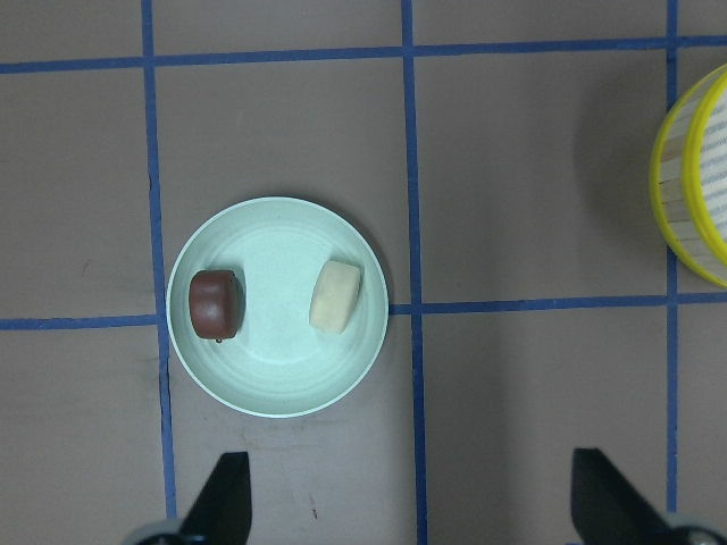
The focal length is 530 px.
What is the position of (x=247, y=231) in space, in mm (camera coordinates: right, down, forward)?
(-114, -38, 492)

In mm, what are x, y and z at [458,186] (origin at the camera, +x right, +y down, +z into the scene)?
(84, -80, 494)

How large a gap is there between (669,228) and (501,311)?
0.541ft

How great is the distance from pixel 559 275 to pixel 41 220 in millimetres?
494

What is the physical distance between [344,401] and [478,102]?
309 millimetres

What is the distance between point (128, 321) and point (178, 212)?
0.376ft

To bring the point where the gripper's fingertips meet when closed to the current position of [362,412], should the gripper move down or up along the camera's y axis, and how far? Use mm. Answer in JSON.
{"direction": "down", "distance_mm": 77}

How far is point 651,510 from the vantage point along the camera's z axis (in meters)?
0.113

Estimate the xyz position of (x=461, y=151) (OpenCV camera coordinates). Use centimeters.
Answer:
(8.7, -11.3, 49.3)

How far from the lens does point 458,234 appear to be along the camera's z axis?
496 mm

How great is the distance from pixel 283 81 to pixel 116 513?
0.446 meters

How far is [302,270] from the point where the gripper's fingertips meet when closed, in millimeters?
347

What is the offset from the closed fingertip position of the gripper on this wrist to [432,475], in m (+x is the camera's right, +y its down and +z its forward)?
(0.049, 0.138, 0.345)

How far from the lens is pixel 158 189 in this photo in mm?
496

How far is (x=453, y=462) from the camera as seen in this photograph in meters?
0.505

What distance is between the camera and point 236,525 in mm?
133

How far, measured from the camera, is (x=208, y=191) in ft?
1.627

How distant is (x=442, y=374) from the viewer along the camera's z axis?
0.501m

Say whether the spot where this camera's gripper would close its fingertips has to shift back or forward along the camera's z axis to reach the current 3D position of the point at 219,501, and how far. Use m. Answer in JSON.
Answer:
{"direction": "back", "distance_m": 0.041}

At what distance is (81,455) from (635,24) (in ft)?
2.184

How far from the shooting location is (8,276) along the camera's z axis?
49.9cm

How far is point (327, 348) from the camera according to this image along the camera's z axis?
49.7 cm
